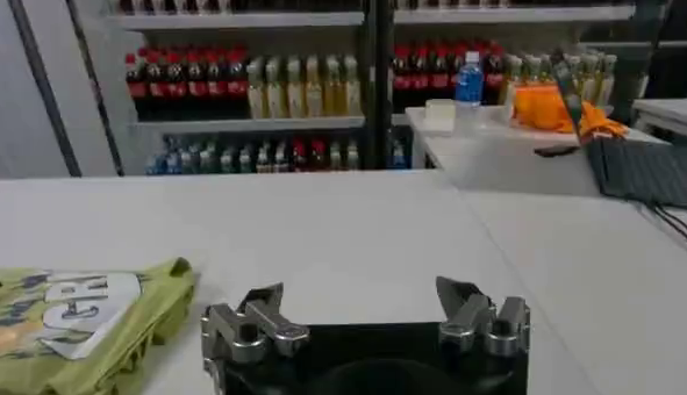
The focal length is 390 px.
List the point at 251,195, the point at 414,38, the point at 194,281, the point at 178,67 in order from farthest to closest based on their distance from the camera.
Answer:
the point at 414,38
the point at 178,67
the point at 251,195
the point at 194,281

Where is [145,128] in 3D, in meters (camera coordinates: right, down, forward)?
(-0.741, -0.258, 1.463)

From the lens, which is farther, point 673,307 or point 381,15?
point 381,15

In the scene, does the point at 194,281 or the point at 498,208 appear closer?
the point at 194,281

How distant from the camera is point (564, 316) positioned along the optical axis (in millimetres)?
403

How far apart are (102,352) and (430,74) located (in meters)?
1.37

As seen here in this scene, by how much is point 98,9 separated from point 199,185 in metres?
1.00

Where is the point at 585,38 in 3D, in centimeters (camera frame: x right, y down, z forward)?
(104.4, -68.3, 163.9)

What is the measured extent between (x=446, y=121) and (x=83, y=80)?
1848mm

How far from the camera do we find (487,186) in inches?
28.41

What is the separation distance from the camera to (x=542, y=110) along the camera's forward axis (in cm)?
102.6

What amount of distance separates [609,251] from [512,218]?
0.14 m

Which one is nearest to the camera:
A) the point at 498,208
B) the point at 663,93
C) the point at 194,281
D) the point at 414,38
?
the point at 194,281

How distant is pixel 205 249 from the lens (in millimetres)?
546

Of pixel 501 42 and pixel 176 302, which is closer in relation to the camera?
pixel 176 302

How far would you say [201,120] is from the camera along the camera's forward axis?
145.5 centimetres

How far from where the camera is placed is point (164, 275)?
1.447 ft

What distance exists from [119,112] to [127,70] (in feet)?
0.50

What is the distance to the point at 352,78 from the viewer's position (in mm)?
1435

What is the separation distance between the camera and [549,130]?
3.423 ft

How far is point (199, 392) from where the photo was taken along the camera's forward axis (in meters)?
0.33

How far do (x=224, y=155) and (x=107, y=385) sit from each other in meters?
1.32

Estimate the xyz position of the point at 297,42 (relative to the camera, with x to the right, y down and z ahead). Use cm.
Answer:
(-19.7, -65.8, 165.8)
